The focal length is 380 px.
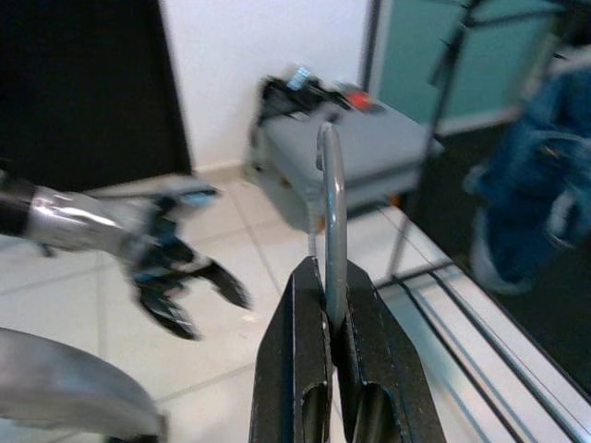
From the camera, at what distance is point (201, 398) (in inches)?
35.49

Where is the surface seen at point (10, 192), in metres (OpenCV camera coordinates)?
(-0.262, -0.021, 0.341)

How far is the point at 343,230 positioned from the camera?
0.075 m

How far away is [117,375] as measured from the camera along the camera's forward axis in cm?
54.3

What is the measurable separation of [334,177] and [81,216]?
351 mm

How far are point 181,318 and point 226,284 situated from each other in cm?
6.8

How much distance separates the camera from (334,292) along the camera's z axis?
0.244 feet

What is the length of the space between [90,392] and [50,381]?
67 mm

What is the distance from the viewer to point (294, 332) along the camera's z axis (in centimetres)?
7.0

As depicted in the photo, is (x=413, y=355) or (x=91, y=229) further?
(x=91, y=229)

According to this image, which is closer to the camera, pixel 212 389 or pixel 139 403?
pixel 139 403

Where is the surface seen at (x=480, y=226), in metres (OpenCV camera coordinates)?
(0.301, 0.018, 0.607)

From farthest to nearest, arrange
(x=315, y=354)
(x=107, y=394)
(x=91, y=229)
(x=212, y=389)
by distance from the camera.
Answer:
1. (x=212, y=389)
2. (x=107, y=394)
3. (x=91, y=229)
4. (x=315, y=354)

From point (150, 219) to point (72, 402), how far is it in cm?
27.8

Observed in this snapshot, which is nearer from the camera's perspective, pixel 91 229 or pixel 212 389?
pixel 91 229

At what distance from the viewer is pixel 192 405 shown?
0.889 metres

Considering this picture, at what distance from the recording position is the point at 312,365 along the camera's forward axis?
65 millimetres

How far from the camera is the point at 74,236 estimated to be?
0.357 metres

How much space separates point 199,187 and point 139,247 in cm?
8.8

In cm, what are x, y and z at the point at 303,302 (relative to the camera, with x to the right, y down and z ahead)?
(0.1, 1.8, 7.7)

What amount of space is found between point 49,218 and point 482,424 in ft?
3.206

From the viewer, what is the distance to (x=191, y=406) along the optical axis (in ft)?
2.912

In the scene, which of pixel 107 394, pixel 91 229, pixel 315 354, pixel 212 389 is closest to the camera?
pixel 315 354
